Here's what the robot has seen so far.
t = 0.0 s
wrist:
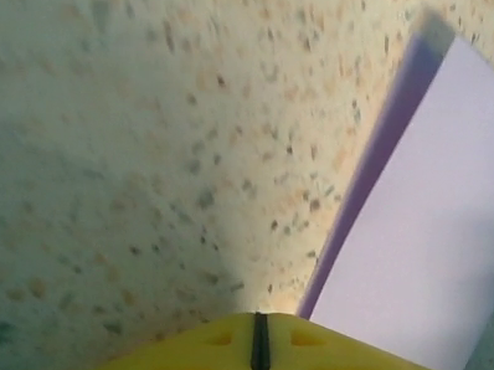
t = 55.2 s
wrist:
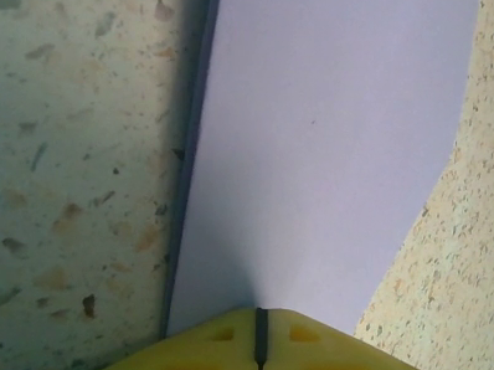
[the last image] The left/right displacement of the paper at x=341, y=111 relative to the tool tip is 1.6 cm right.
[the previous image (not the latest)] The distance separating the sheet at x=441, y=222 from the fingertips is 7.1 cm.
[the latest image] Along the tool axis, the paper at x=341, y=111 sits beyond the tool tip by 2.7 cm.
